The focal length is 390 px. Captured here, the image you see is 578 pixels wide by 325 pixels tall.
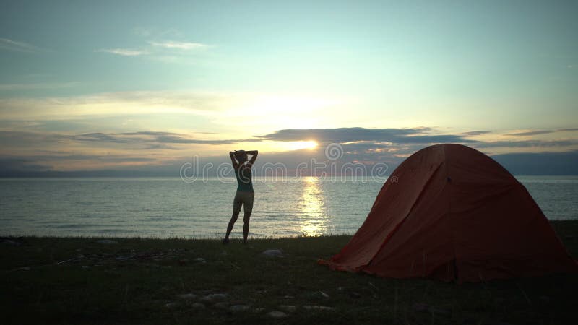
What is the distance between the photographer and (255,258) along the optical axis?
34.2 feet

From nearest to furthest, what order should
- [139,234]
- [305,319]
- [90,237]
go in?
[305,319], [90,237], [139,234]

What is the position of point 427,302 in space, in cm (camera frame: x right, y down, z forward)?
(235, 237, 660)

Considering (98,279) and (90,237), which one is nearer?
(98,279)

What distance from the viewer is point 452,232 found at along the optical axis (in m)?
8.32

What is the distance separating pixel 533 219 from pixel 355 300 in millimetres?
5087

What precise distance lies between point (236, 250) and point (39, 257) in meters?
5.19

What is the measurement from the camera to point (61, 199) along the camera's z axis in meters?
64.2

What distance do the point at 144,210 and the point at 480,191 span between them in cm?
4110

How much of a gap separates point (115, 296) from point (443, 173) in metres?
7.23

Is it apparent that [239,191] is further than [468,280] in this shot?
Yes

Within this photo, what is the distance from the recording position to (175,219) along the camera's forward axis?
34.1 m

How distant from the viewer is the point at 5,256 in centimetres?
1038

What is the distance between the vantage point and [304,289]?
24.3ft

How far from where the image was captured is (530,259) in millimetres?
8500

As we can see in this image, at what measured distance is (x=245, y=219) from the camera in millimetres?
13016

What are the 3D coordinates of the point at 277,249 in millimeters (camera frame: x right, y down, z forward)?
(-343, 2667, 11930)

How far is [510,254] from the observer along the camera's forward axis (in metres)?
8.40

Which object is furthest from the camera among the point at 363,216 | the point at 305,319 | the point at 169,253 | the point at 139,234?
the point at 363,216

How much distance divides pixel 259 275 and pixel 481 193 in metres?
5.29

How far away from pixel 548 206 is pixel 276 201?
37.1 metres

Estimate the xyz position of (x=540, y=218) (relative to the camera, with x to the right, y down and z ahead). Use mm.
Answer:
(5756, 1284, 8930)

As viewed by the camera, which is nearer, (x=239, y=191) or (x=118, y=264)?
(x=118, y=264)
